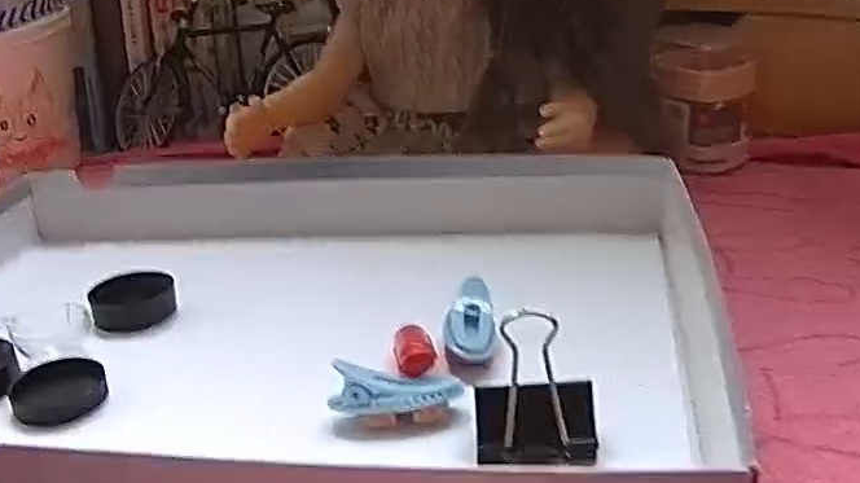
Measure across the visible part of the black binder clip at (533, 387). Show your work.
Actual size: about 3.2 cm
Endpoints: (475, 387), (591, 387)
Apparent size = 591 - 475 = 116 px
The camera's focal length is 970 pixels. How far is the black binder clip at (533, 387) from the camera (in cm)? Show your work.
Distance = focal length * actual size / apparent size = 970 * 3.2 / 116 = 26.8 cm
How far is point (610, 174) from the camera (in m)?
0.397
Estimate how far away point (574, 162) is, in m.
0.397
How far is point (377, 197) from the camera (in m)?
0.408
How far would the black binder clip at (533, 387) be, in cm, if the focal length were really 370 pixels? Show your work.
Distance = focal length * actual size / apparent size = 370 * 3.2 / 116 = 10.2 cm
